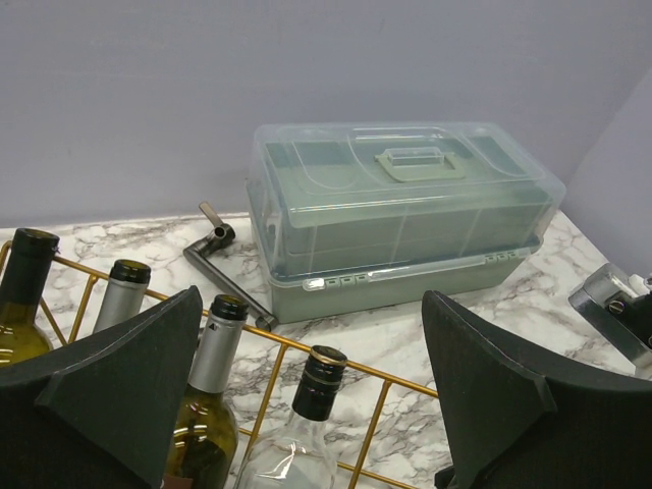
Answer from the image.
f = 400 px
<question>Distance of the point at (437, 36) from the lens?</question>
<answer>roughly 0.591 meters</answer>
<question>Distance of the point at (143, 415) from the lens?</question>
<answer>roughly 0.102 meters</answer>
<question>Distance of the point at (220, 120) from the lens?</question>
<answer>roughly 0.594 meters</answer>
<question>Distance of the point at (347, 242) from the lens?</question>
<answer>roughly 0.471 meters</answer>
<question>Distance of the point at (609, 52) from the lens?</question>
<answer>roughly 0.689 meters</answer>
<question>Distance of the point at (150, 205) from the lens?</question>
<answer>roughly 0.663 meters</answer>
